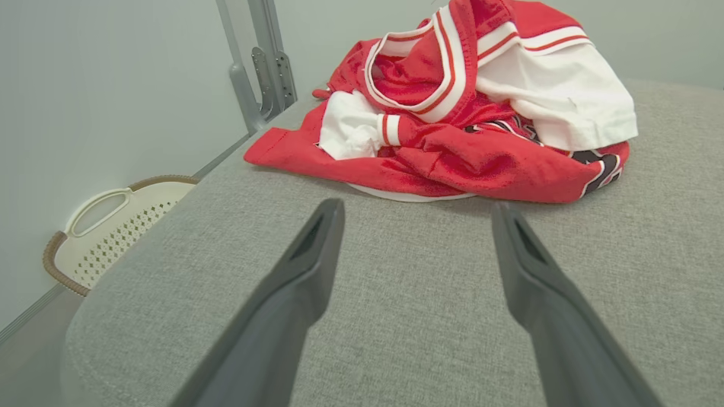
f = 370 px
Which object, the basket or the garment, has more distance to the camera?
My answer is the basket.
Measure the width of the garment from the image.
Approximately 5.7 inches.
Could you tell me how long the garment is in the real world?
Maybe 11.7 inches.
